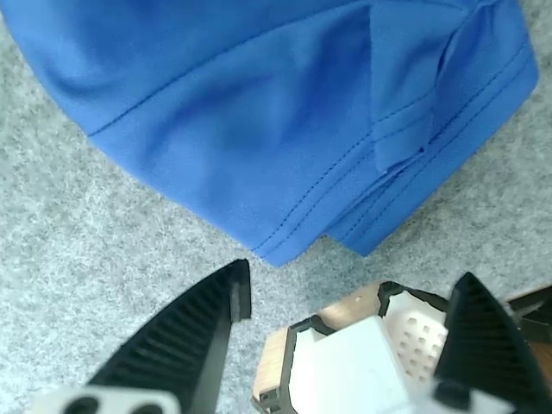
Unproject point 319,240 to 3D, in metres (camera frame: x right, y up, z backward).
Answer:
(0.022, -0.016, -0.189)

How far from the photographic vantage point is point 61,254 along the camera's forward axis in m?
0.182

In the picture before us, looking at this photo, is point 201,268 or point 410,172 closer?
point 410,172

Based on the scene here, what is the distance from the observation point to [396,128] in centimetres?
15.0

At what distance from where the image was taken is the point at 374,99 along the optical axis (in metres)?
0.145

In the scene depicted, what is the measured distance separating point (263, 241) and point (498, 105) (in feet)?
0.363

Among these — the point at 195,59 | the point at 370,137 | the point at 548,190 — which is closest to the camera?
the point at 195,59

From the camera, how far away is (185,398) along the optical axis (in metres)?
0.080

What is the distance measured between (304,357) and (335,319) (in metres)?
0.044

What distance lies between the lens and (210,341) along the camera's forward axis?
0.095 metres

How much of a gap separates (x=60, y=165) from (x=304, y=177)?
101 millimetres

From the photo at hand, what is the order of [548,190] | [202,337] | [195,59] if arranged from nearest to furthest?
[202,337]
[195,59]
[548,190]

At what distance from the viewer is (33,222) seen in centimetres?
17.3

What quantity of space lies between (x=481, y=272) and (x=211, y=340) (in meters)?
0.172

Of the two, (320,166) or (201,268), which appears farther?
(201,268)

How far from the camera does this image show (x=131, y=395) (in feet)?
0.245

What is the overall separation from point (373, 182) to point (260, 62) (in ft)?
0.217

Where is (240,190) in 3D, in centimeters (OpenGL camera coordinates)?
(-1.4, 0.7, -15.7)

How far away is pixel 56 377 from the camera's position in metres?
0.223

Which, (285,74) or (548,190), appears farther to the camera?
(548,190)

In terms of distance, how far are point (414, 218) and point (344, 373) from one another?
79mm

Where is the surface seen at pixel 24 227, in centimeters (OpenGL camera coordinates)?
(-11.1, -0.8, -17.4)

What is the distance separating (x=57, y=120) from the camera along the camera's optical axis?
15.2cm
